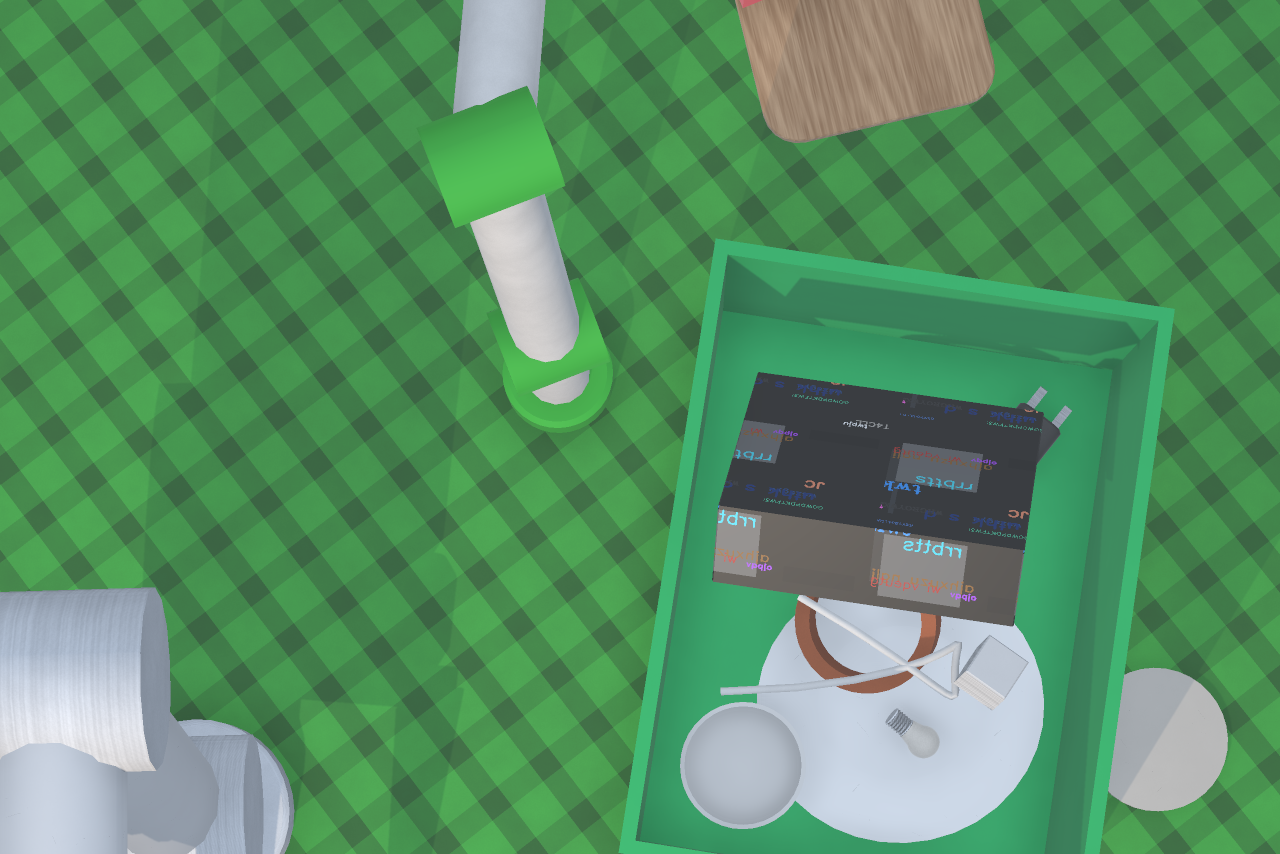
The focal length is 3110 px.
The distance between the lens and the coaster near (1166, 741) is 2.19 meters.
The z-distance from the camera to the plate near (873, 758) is 2.15 meters.
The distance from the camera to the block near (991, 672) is 2.02 meters.
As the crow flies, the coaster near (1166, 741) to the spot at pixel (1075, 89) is 0.47 meters.
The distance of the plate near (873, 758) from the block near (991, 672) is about 0.16 meters.
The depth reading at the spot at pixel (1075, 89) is 2.25 meters.
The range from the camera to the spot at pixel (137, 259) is 2.25 meters.
